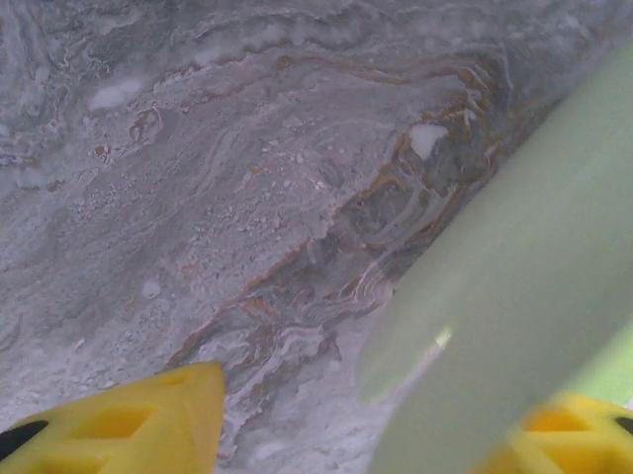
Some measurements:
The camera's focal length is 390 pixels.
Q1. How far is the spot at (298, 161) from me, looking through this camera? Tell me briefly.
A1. Estimated at 8.7 in.

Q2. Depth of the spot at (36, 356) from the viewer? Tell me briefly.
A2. Somewhere near 8.9 in.

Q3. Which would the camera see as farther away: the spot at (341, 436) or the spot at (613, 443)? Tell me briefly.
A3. The spot at (341, 436), by depth.

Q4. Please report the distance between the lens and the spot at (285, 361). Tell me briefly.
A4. It's roughly 8.8 in from the lens.

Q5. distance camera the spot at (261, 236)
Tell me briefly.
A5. Approximately 8.7 in.

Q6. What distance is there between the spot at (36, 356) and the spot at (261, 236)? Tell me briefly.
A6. I'd say 6.0 in.

